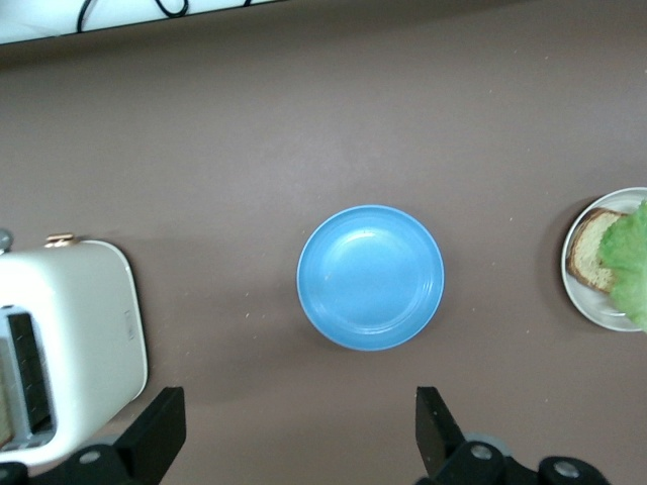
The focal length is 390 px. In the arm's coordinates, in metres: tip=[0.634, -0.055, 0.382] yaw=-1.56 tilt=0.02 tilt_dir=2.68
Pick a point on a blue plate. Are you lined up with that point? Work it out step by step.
Blue plate: pixel (369, 273)
Spot straight below the gripper: (322, 262)
Error right in the image ≈ 0.065 m
Error up in the image ≈ -0.018 m
Image right, in the arm's axes = (cos(yaw), sin(yaw)) = (cos(-1.56), sin(-1.56)) = (0.011, -1.000)
Image up, in the arm's axes = (-sin(yaw), cos(yaw)) = (1.000, 0.011)
Move = error right × image right + error up × image up = 0.065 × (0.011, -1.000) + (-0.018) × (1.000, 0.011) = (-0.017, -0.065) m
Target = tip + move = (0.634, -0.055) + (-0.017, -0.065) = (0.617, -0.120) m
Length of the move = √((-0.017)² + (-0.065)²) = 0.067 m
Lined up (within 0.02 m)? 0.067 ≥ 0.02, so no
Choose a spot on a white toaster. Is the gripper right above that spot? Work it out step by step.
White toaster: pixel (73, 349)
Spot straight below the gripper: (322, 262)
Error right in the image ≈ -0.257 m
Error up in the image ≈ -0.065 m
Image right, in the arm's axes = (cos(yaw), sin(yaw)) = (cos(-1.56), sin(-1.56)) = (0.011, -1.000)
Image up, in the arm's axes = (-sin(yaw), cos(yaw)) = (1.000, 0.011)
Move = error right × image right + error up × image up = -0.257 × (0.011, -1.000) + (-0.065) × (1.000, 0.011) = (-0.068, 0.256) m
Target = tip + move = (0.634, -0.055) + (-0.068, 0.256) = (0.566, 0.201) m
Length of the move = √((-0.068)² + 0.256²) = 0.265 m
Lined up (within 0.02 m)? 0.265 ≥ 0.02, so no
